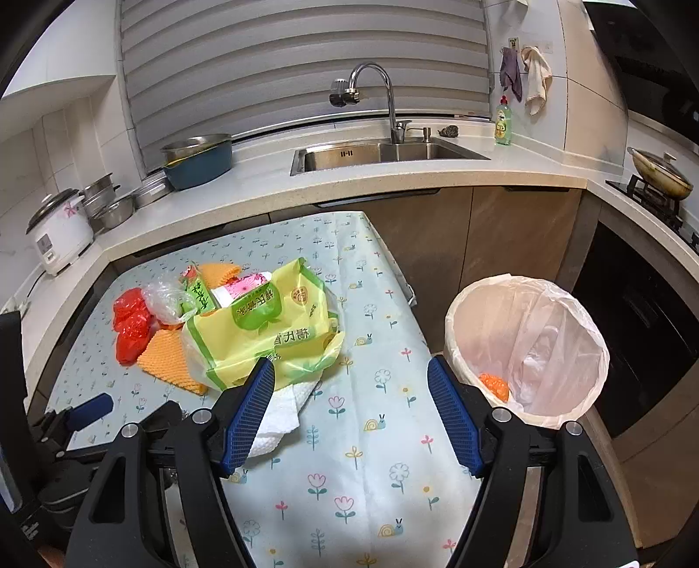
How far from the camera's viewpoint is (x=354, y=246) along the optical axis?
0.449 metres

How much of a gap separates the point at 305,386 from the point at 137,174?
4.223 feet

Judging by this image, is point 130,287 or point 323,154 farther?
point 323,154

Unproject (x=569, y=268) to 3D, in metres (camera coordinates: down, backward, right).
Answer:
(-0.099, -0.812, 0.860)

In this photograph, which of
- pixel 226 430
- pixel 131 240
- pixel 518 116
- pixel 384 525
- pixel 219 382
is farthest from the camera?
pixel 518 116

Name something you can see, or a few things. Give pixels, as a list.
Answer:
- orange scrap [494, 387]

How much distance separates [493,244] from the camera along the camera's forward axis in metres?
0.728

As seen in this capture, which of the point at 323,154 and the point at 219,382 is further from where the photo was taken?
the point at 323,154

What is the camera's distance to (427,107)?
3.171 feet

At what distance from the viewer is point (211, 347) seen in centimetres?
22.4

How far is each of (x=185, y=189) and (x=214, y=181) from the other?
131mm

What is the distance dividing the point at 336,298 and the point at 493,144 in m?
0.996

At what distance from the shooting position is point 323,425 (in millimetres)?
224

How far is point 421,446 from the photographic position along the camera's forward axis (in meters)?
0.198

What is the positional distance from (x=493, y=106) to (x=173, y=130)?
4.852ft

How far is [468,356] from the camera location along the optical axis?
466mm

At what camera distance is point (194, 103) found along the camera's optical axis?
779mm

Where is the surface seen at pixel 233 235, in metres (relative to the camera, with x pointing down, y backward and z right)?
(-0.130, -0.557, -0.263)
